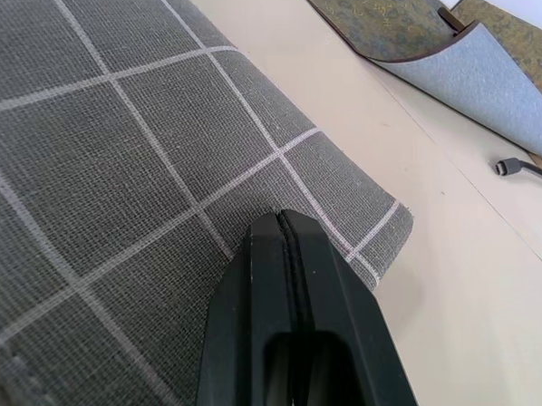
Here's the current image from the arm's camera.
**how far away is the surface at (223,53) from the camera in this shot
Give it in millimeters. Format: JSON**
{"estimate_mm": 119}

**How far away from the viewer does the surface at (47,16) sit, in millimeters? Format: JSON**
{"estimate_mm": 92}

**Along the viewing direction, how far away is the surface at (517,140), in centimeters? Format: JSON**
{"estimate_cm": 26.8}

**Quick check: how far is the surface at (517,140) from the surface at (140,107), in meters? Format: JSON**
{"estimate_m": 0.279}

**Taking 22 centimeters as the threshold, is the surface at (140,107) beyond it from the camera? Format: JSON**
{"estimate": false}

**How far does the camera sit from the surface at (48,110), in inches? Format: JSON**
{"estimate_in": 3.3}

